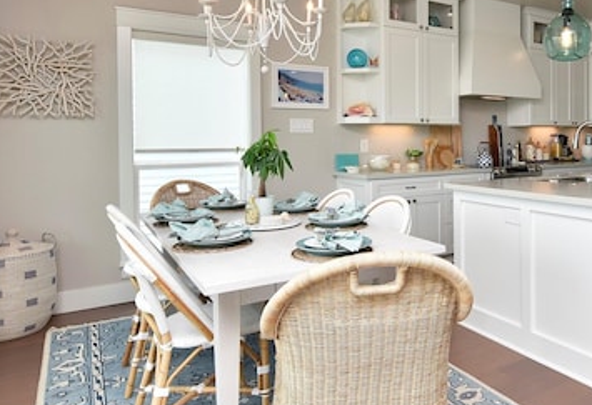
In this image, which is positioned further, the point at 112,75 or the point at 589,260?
the point at 112,75

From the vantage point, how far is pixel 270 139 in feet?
7.50

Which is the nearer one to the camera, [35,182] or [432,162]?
[35,182]

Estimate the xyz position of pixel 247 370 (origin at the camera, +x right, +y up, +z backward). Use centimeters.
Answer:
(-22, -83, -270)

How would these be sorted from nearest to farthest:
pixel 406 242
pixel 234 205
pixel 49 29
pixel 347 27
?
1. pixel 406 242
2. pixel 234 205
3. pixel 49 29
4. pixel 347 27

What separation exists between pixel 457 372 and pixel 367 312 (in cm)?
152

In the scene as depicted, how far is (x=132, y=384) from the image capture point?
249 centimetres

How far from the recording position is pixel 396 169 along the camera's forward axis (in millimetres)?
4727

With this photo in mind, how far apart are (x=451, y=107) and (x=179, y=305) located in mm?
3734

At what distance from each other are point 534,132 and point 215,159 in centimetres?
382

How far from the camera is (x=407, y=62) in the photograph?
4539 mm

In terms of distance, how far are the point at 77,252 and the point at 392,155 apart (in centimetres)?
272

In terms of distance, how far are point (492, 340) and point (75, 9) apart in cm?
340

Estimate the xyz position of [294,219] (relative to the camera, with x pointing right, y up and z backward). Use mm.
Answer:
(6, -78, -2596)

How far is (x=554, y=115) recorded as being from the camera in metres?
5.49

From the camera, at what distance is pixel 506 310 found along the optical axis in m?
2.76

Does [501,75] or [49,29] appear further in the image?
[501,75]

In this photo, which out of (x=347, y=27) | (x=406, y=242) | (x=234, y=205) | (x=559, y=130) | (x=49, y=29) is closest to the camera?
(x=406, y=242)

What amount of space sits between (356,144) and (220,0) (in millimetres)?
1628

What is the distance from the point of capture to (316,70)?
4427 mm

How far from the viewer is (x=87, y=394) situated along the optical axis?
255cm

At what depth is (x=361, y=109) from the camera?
4.51 meters

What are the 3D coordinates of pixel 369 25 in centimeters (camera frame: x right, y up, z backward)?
(64, 153, -438)
